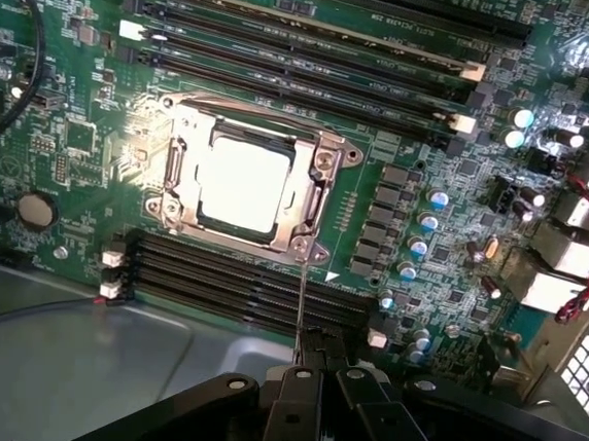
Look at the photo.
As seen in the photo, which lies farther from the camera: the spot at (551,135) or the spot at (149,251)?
The spot at (149,251).

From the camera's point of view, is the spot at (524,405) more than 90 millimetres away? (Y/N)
Y.

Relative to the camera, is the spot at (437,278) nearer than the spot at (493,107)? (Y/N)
N.

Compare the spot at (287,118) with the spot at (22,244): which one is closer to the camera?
The spot at (287,118).

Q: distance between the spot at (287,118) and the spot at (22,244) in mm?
180 millimetres.

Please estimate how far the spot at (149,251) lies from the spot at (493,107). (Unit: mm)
189 millimetres.

